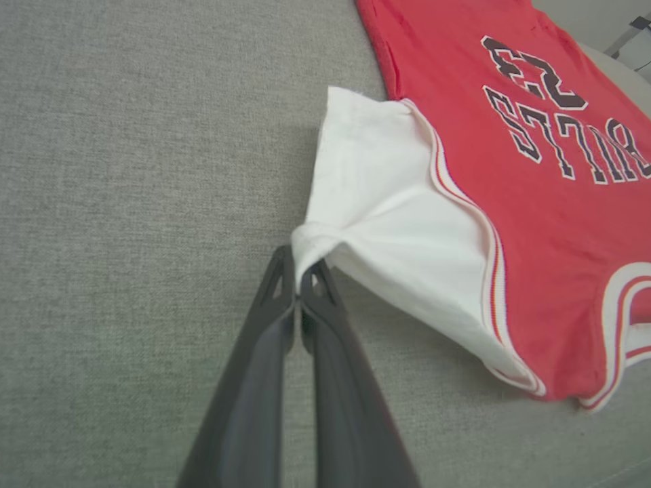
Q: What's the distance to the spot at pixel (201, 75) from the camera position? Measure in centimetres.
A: 15.9 centimeters
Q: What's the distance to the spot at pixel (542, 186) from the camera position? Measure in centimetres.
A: 23.3 centimeters
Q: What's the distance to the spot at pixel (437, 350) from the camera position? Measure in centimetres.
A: 15.9 centimeters
